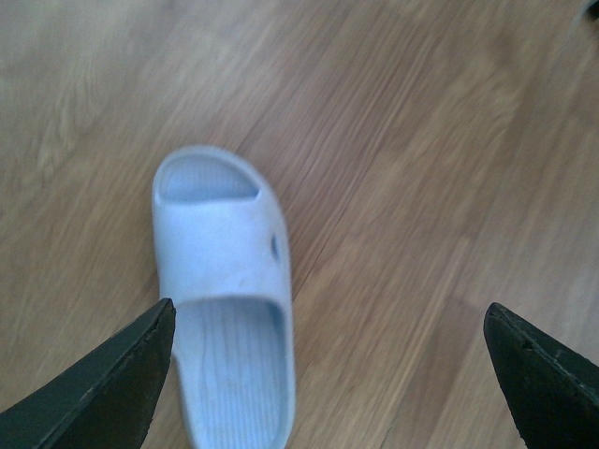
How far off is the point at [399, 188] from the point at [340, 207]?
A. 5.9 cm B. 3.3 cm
A

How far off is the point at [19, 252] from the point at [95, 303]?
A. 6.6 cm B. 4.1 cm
A

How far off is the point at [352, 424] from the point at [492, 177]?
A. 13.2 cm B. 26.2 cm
B

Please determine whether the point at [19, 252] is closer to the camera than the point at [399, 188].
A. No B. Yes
B

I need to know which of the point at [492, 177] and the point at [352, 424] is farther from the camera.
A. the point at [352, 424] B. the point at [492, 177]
B

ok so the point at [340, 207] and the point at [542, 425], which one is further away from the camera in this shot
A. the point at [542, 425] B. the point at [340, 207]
B

